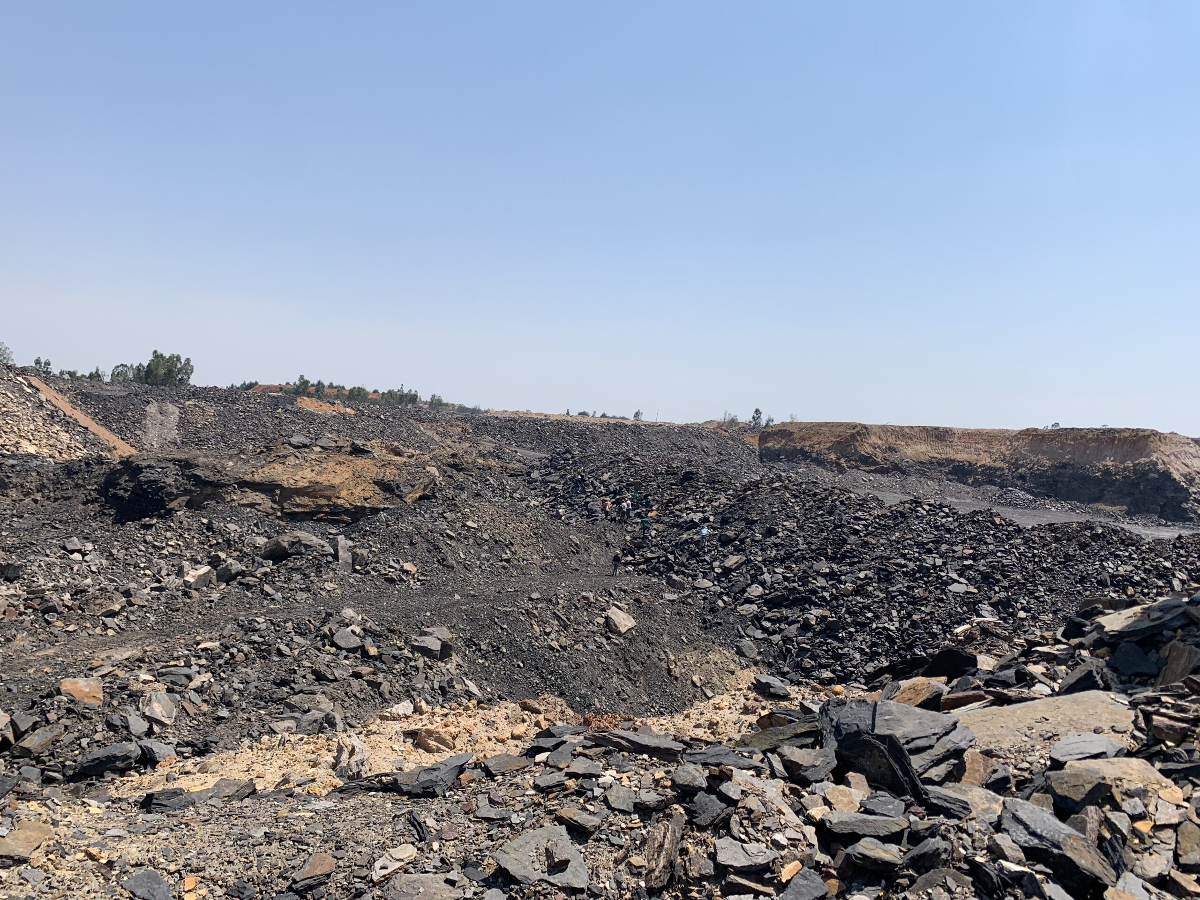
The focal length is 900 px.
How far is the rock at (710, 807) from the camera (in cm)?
425.0
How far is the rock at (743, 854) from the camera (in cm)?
390.0
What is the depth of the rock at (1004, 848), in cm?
440.0
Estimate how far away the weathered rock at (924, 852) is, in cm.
375.0
